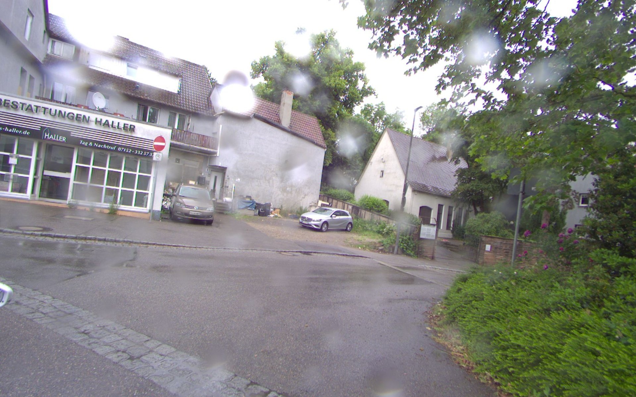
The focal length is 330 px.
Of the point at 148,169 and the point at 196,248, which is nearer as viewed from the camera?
the point at 196,248

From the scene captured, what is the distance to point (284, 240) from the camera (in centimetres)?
1512

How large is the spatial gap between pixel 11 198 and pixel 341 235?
49.3 feet

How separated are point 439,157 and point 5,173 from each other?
35212 millimetres

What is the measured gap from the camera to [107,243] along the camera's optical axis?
25.8 ft

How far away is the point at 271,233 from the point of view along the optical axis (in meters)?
16.2

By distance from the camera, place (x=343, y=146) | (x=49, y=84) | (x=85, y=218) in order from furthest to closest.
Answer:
(x=343, y=146) → (x=49, y=84) → (x=85, y=218)

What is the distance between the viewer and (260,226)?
1788 cm

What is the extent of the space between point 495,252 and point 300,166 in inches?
622

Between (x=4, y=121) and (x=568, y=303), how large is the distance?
1689cm

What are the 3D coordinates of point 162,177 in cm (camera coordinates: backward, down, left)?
(-1390, -123, 667)

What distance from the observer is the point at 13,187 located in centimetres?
1192

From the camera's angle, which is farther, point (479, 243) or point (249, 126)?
point (249, 126)

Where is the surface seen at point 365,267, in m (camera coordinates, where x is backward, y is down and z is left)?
(-11.42, 2.02, -1.63)

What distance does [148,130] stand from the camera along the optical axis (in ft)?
44.6

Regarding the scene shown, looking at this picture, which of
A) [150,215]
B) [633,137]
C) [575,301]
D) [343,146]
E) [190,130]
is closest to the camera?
[575,301]

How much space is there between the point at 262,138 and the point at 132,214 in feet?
47.3

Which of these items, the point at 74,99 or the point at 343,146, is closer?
the point at 74,99

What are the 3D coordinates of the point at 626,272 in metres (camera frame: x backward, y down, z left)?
(-3.82, 0.73, -3.60)

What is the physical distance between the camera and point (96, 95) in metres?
20.1

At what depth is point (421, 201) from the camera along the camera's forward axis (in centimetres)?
3090

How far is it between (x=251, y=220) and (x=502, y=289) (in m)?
17.5

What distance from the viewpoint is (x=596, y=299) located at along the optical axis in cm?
358
